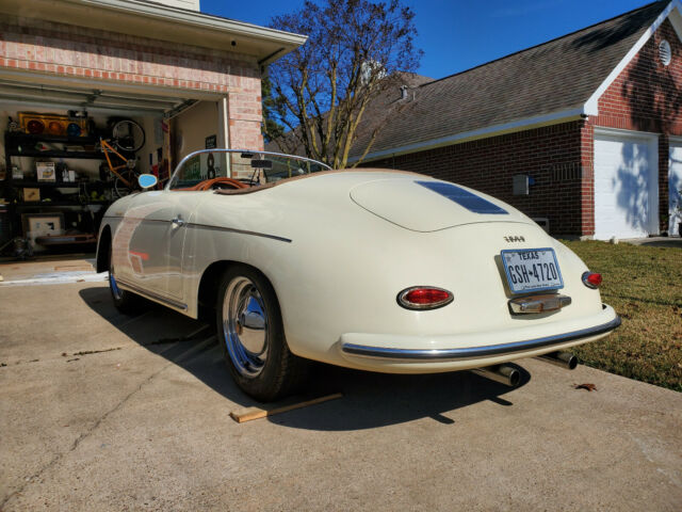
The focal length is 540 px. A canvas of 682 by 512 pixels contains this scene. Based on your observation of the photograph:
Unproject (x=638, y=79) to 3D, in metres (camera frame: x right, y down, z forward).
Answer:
(6.19, -3.67, 11.23)

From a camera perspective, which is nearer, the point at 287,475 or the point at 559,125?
the point at 287,475

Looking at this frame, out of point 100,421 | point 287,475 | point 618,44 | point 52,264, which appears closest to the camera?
point 287,475

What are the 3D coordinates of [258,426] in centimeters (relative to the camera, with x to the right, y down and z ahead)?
(-38, 78, 248)

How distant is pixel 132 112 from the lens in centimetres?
1217

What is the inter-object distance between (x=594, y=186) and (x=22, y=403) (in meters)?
10.3

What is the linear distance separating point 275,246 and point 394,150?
1239 cm

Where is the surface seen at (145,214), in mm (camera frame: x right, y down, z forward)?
(-1442, -303, 3984)

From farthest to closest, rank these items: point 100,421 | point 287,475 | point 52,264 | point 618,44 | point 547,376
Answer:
point 618,44 > point 52,264 > point 547,376 > point 100,421 > point 287,475

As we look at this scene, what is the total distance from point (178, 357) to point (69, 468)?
4.94 ft

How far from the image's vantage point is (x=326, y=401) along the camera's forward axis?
9.12 feet

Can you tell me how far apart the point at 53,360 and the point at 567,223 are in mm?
9400

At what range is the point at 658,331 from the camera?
3.85 m

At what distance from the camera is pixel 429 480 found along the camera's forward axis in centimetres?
200

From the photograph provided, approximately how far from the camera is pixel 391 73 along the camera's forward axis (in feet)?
43.7

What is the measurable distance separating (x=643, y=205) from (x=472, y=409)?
35.7ft

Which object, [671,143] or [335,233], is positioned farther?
[671,143]

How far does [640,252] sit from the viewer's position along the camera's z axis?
830 cm

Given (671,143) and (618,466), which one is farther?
(671,143)

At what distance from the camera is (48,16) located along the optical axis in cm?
688

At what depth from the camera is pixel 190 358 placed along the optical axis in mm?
3555

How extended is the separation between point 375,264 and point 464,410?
0.97 m

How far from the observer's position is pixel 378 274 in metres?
2.19
